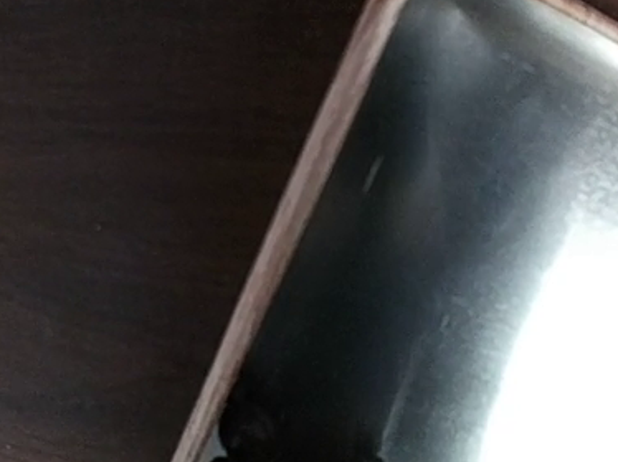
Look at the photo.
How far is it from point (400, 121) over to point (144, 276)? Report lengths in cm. Approx. 4.8 centimeters
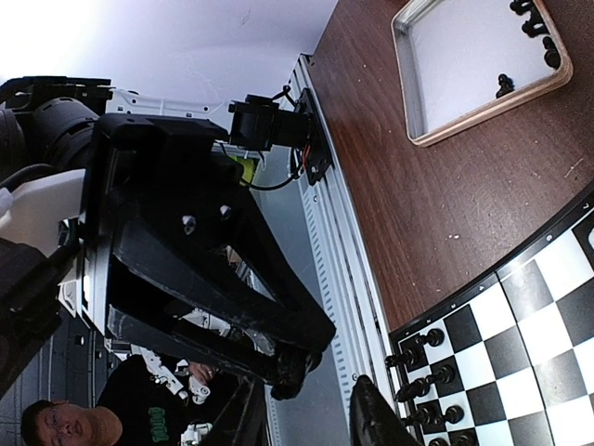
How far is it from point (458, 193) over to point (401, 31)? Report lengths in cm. Approx. 20.7 centimeters
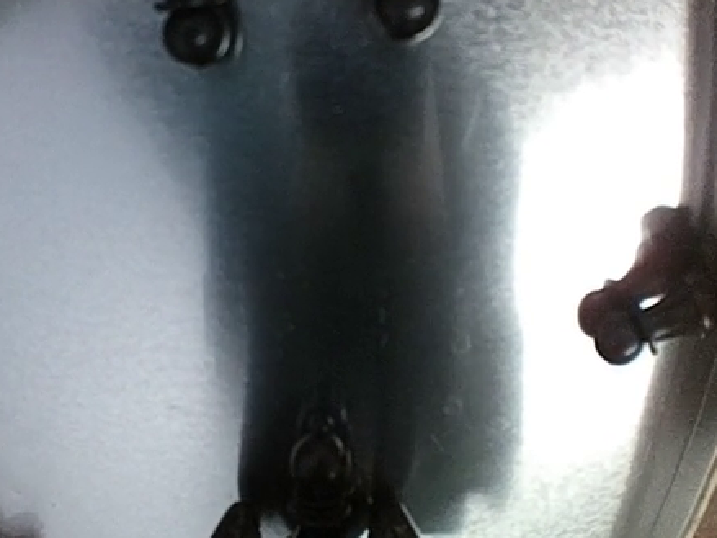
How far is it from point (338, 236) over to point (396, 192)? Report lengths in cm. Approx. 1.0 centimeters
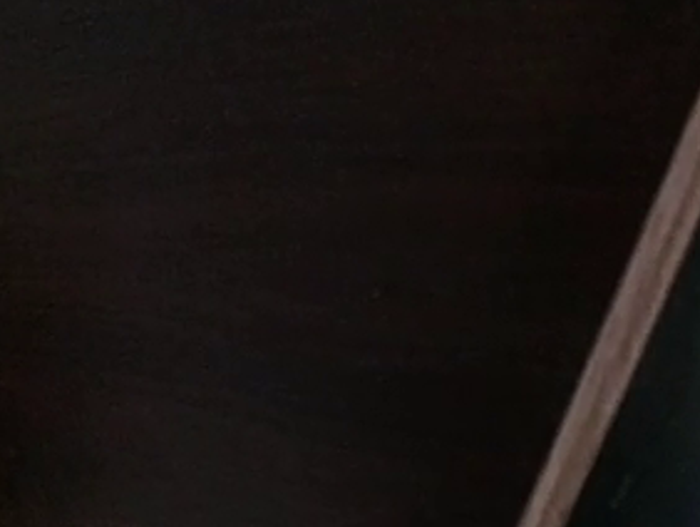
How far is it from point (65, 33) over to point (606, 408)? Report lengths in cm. Approx. 8.6 centimeters
